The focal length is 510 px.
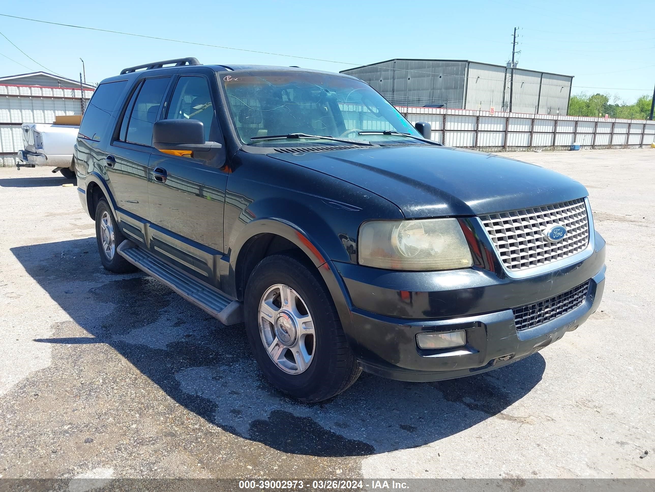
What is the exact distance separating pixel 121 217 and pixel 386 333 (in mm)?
3445

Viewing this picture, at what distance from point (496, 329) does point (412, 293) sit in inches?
18.2

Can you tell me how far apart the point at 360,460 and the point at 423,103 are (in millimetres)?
55119

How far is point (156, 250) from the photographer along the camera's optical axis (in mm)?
4312

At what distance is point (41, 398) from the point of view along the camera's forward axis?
3.03 metres

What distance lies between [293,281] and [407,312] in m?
0.69

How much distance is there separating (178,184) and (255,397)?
166 cm

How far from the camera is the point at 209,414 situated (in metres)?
2.88

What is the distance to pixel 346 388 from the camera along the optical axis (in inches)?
117

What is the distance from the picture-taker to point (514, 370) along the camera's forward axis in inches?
134

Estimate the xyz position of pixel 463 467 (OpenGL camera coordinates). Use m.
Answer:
(0.66, -1.07, -2.46)

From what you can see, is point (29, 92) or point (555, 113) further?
point (555, 113)

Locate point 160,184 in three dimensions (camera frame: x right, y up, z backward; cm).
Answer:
(-131, 49, -400)

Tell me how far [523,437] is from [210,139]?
8.68 ft

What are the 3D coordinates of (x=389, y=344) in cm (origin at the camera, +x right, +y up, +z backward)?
(29, -47, -240)

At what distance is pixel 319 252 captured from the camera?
2.57 metres

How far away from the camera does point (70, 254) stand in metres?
6.38

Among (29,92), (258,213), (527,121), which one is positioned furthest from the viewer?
(527,121)

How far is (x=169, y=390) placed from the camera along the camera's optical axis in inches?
123

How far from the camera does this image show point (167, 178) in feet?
12.7

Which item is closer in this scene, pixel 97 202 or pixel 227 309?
pixel 227 309

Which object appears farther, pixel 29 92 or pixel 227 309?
pixel 29 92

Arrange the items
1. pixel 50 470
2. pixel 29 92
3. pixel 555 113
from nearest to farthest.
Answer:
1. pixel 50 470
2. pixel 29 92
3. pixel 555 113
